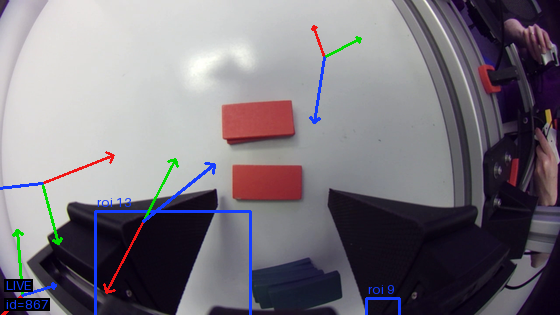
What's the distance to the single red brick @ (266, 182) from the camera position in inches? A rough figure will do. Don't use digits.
Five inches

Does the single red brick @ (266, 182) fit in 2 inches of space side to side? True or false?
True

